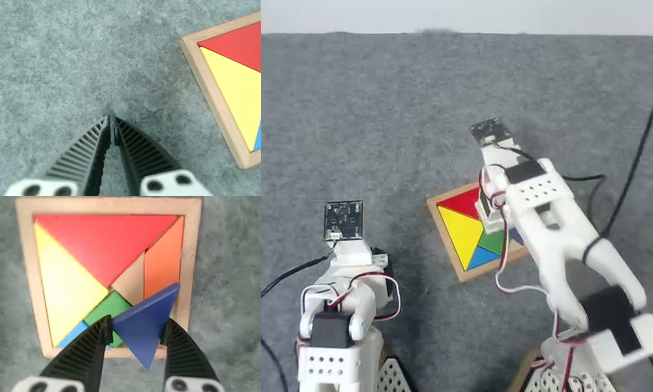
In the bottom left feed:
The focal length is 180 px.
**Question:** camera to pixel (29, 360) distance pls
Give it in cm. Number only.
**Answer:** 17.2

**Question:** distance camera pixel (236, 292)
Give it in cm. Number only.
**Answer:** 14.9

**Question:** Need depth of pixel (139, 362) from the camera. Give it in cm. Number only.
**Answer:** 17.1

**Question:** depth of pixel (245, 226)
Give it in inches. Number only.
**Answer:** 5.2

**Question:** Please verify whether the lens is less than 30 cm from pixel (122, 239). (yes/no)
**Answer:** yes

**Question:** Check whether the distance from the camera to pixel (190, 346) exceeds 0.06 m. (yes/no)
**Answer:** yes

